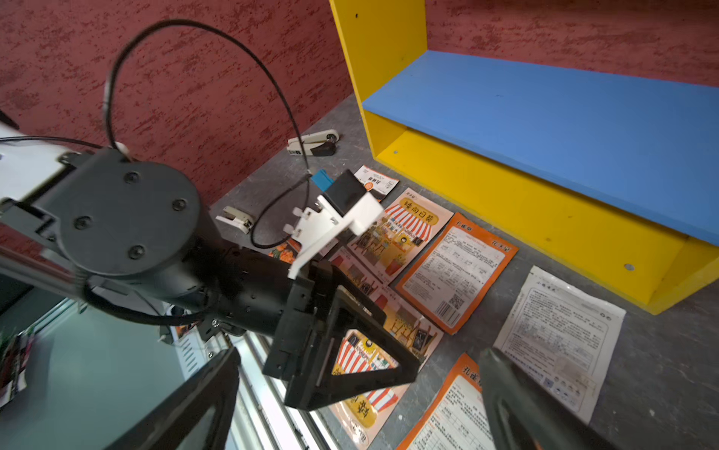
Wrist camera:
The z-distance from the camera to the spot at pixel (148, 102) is 0.56 m.
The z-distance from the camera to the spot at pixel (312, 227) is 0.21 m.
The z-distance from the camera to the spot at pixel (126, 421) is 0.41 m.
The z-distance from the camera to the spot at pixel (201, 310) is 0.18 m.
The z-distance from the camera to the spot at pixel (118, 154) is 0.13 m.
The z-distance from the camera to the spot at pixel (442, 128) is 0.39 m.
